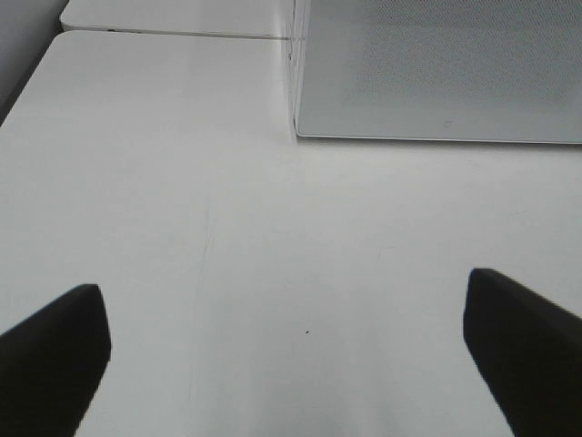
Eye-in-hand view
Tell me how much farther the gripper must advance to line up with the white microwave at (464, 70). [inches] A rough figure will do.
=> 13
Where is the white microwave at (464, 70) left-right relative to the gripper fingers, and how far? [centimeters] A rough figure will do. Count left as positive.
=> -16
